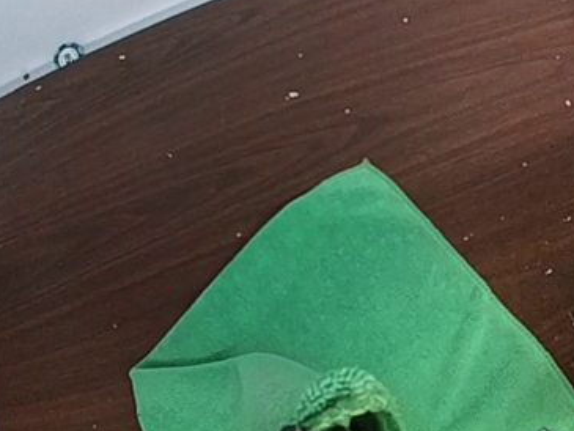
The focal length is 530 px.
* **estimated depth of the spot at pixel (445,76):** 454 mm
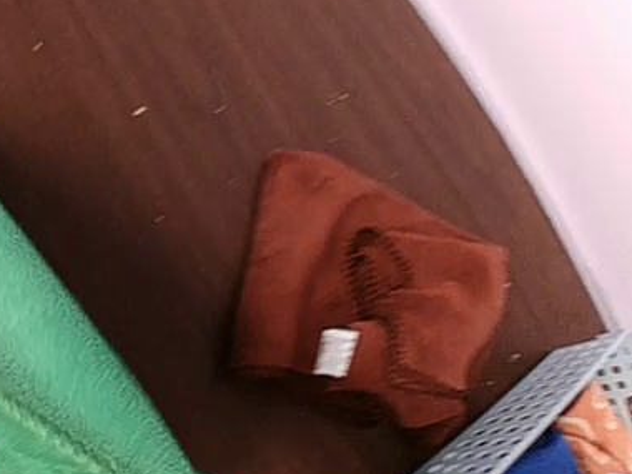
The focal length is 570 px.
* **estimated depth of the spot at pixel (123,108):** 326 mm
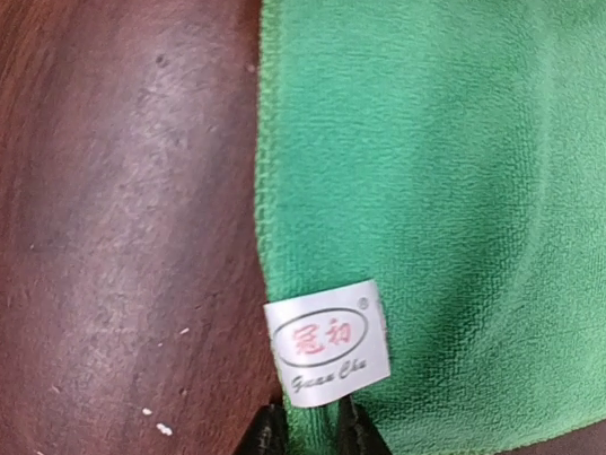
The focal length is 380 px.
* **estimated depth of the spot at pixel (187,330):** 93 mm
